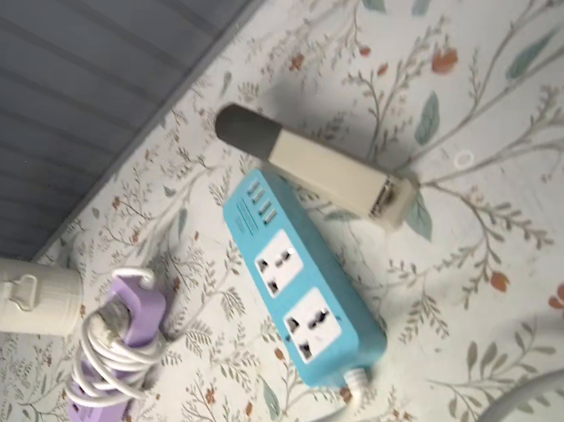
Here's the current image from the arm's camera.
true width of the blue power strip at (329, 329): 2.2 inches
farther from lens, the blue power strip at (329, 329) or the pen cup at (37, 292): the pen cup
